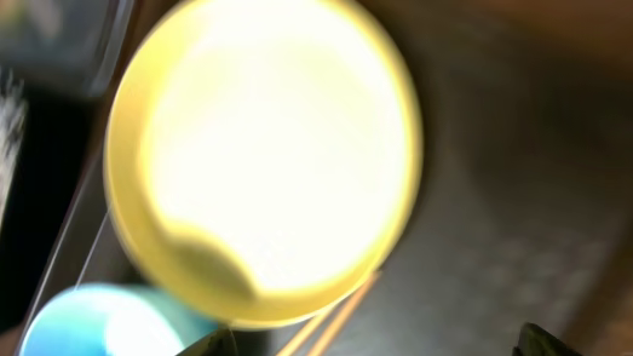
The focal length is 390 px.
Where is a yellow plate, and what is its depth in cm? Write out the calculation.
Pixel: (264, 155)
Opposite edges: (105, 164), (420, 164)
Size in pixels = 420 - 105 = 315 px
True size ≈ 18.5 cm
Depth = focal length * true size / size in pixels = 390 * 18.5 / 315 = 22.9 cm
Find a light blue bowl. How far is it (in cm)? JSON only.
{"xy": [110, 331], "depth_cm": 25.6}
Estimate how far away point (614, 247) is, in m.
0.19
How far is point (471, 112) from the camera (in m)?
0.20
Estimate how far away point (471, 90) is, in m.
0.20
